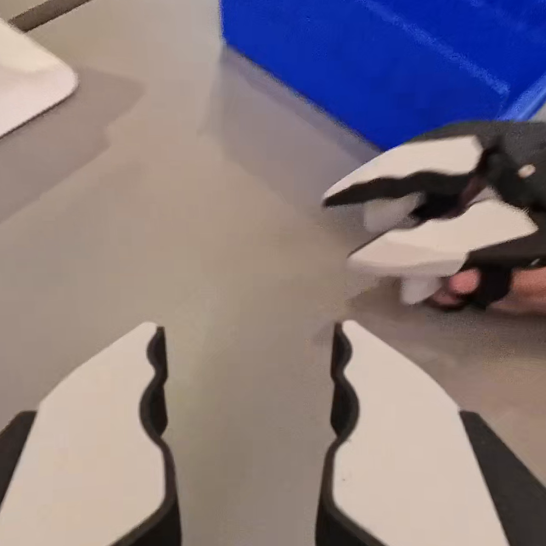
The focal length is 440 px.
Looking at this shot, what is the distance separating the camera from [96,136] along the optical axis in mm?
397

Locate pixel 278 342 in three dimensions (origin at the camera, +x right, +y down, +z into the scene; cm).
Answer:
(0.3, 5.3, 31.1)

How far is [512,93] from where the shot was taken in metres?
0.526

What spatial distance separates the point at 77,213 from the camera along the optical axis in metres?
0.348

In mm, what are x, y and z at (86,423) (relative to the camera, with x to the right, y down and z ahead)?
(-37, 30, 82)

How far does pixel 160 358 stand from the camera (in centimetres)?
11.5

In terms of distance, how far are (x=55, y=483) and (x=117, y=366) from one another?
3.5cm

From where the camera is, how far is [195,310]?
1.035ft

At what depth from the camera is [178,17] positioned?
1.681 ft

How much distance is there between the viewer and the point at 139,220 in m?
0.354

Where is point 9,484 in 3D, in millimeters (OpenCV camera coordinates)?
(-45, 36, 67)

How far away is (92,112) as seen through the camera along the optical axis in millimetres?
413

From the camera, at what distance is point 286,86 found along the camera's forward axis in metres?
0.475
